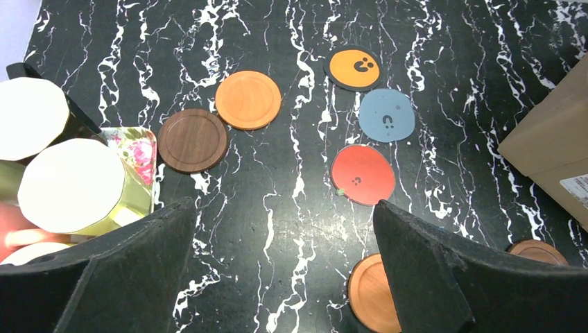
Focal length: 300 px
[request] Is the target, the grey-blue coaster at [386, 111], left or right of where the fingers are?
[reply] Right.
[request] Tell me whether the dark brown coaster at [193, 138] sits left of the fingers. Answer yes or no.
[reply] Yes.
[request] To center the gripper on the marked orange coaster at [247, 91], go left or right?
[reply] Left.
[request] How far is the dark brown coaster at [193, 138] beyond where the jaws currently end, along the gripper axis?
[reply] 198 millimetres.
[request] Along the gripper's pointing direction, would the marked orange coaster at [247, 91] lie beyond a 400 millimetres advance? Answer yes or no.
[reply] No.
